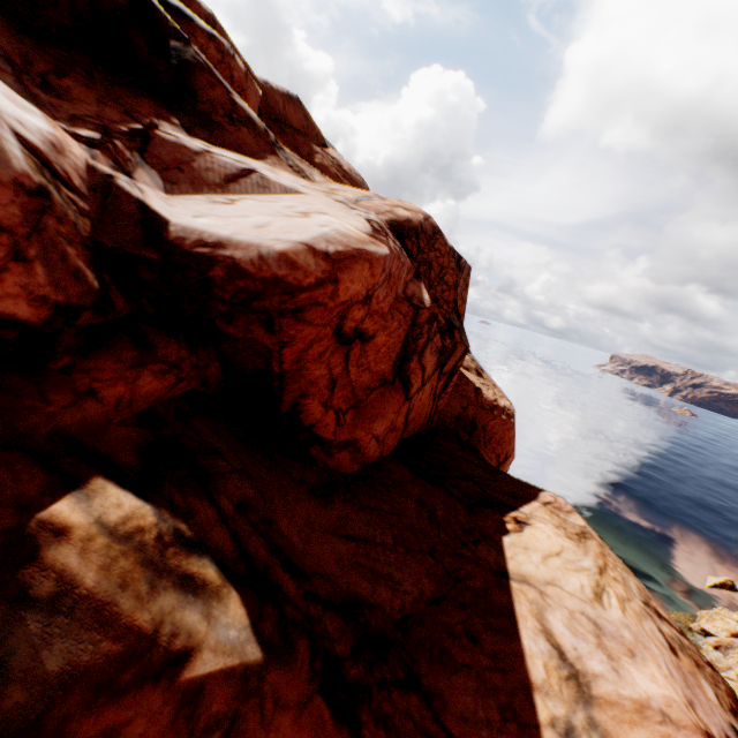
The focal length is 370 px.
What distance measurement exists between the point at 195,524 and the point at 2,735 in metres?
2.54

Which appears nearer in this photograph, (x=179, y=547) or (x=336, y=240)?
(x=179, y=547)

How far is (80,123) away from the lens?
7.53 metres

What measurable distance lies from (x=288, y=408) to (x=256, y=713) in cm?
502

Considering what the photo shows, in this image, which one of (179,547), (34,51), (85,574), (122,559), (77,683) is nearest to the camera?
(77,683)

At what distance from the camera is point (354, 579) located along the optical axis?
21.8 ft

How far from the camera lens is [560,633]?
696 centimetres

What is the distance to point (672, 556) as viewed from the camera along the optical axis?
134 feet

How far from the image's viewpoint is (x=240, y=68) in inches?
654

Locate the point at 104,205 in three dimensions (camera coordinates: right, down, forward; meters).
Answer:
(-4.95, -3.05, 6.90)

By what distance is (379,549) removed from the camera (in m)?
7.55

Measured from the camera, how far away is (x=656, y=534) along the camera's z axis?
4459 centimetres

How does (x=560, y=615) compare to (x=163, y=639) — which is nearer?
(x=163, y=639)

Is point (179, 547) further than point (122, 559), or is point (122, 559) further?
point (179, 547)

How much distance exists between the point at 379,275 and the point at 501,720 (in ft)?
27.2

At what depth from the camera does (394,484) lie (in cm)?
980

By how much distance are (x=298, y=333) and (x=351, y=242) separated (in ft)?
7.45

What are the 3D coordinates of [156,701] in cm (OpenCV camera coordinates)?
(-222, 347, 384)

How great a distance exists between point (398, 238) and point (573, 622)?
11317 mm

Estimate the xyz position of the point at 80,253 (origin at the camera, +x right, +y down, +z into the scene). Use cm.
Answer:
(-459, -184, 586)

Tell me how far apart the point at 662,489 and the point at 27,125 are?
78523 millimetres

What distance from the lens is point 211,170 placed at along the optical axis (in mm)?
9750

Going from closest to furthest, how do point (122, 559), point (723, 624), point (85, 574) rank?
point (85, 574)
point (122, 559)
point (723, 624)
